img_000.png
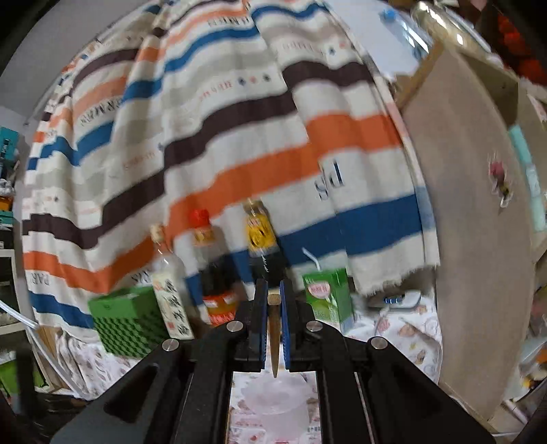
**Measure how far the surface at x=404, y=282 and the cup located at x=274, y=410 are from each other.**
About 33.3cm.

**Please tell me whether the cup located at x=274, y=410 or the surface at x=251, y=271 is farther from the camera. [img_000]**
The surface at x=251, y=271 is further.

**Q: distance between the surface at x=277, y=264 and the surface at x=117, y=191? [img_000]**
Best guess: 38.2cm.

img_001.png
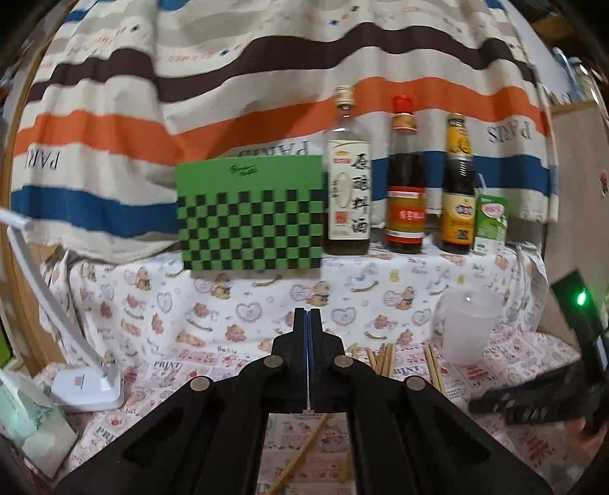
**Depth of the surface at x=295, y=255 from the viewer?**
Roughly 27.2cm.

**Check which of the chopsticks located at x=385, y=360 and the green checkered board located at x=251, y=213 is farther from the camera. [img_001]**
The chopsticks lies farther out.

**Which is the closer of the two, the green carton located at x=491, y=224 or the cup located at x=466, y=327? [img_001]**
The cup is the nearer one.

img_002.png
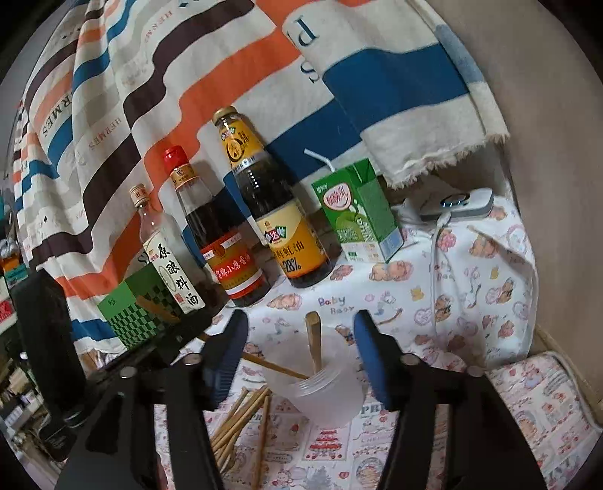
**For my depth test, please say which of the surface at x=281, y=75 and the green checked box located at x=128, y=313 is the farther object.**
the green checked box located at x=128, y=313

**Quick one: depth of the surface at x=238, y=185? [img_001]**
Looks like 24.5cm.

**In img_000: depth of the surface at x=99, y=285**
Somewhere near 39.1cm.

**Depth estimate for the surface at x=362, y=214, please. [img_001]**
Estimated at 31.6cm.

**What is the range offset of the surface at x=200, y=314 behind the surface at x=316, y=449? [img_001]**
Just about 13.7cm.

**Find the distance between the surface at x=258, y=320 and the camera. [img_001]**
Around 31.0cm.

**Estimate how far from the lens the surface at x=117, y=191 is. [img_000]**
Somewhere near 36.5cm.

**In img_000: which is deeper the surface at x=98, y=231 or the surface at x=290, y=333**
My answer is the surface at x=98, y=231.

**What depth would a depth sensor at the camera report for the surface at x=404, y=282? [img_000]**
35.3cm from the camera.

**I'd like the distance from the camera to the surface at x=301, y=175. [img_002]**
Maybe 28.8cm.

